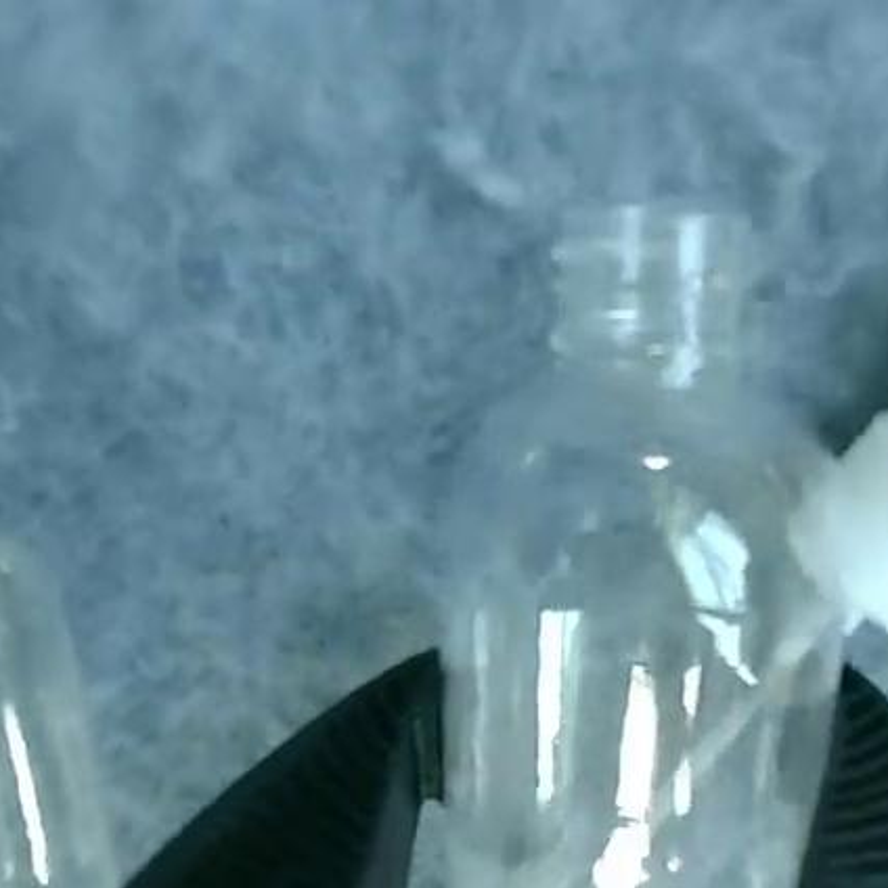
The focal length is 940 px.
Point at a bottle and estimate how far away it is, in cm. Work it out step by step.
Position in the image: (639, 639)
Edge pixels: (445, 605), (828, 605)
Size in pixels = 828 − 445 = 383 px
Real size ≈ 4.5 cm
Depth = focal length × real size / size in pixels = 940 × 4.5 / 383 = 11.0 cm
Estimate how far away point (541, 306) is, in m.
0.110
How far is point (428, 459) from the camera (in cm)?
11.7
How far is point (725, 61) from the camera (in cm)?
10.2
